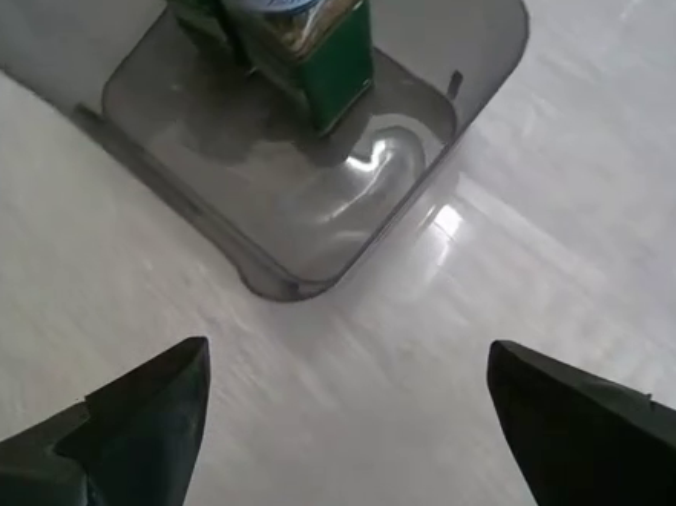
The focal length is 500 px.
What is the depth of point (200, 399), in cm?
9.8
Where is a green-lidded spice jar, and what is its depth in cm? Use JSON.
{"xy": [304, 32], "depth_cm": 17.6}
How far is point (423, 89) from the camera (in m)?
0.25
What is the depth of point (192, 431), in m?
0.09
